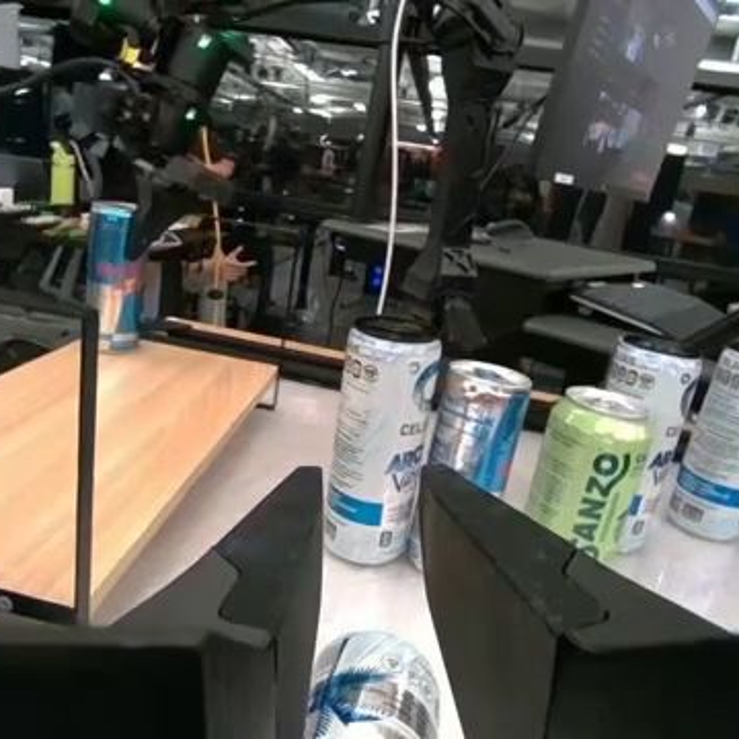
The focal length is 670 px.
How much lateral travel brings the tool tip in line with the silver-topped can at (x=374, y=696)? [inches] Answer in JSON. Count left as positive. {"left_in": -0.6}
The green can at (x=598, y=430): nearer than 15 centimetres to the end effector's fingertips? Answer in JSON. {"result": false}
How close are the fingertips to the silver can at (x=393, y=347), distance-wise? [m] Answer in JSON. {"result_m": 0.275}
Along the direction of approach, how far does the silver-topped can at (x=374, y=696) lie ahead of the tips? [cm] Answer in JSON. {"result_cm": 9.4}
